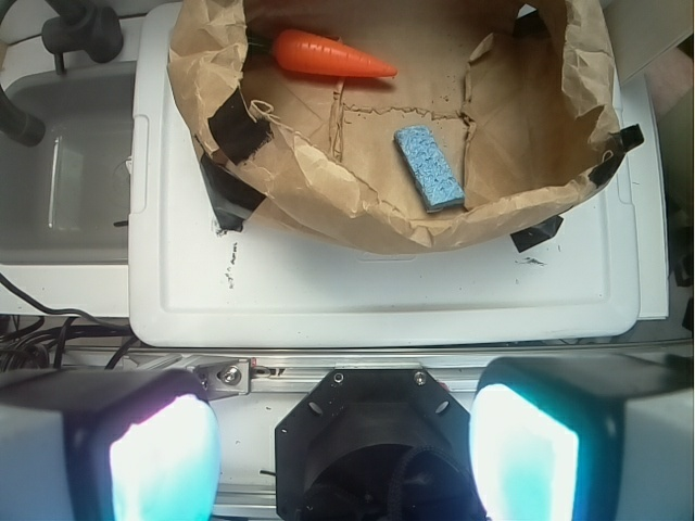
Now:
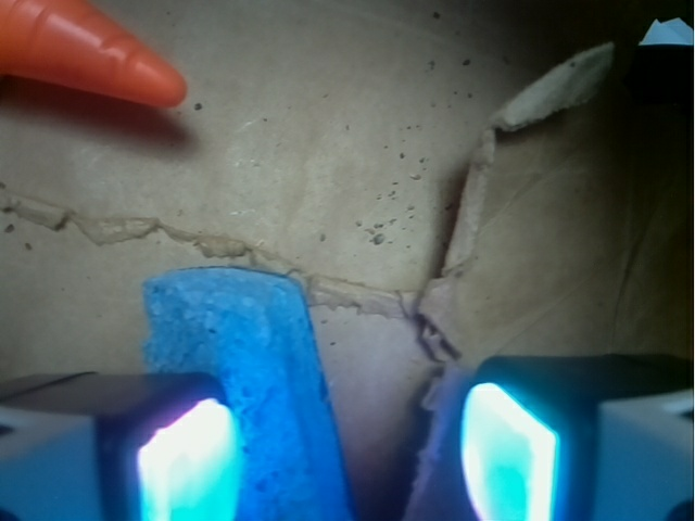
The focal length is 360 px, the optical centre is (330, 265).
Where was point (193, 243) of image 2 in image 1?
[401, 110]
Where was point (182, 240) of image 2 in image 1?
[398, 109]
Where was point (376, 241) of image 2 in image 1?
[446, 100]
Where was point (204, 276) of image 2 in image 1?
[405, 117]
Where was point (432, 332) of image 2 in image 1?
[466, 117]
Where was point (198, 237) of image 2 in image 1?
[402, 108]
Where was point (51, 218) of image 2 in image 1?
[368, 110]
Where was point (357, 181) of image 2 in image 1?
[437, 86]
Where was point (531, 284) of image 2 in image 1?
[493, 101]
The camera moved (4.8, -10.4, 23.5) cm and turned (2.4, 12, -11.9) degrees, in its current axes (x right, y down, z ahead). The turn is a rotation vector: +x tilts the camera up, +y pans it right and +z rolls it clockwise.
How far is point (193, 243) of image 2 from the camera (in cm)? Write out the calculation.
Match in image 1: (401, 110)
Lens distortion: small
Without the rotation = (401, 110) rotated by (-2.4, -12, 11.9) degrees = (352, 141)
Disparity in x = 352 - 193 = 159 px
Pixels from centre = 352 - 330 = 22 px
Depth = (focal length * move right - pixels from centre * move ahead) / disparity = (360 * 4.8 - 22 * 23.5) / 159 = (1728 - 517) / 159 = 1211 / 159 = 7.6 cm
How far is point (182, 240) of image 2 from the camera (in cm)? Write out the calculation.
Match in image 1: (398, 109)
Lens distortion: small
Without the rotation = (398, 109) rotated by (-2.4, -12, 11.9) degrees = (350, 139)
Disparity in x = 350 - 182 = 168 px
Pixels from centre = 350 - 330 = 20 px
Depth = (focal length * move right - pixels from centre * move ahead) / disparity = (360 * 4.8 - 20 * 23.5) / 168 = (1728 - 470) / 168 = 1258 / 168 = 7.5 cm
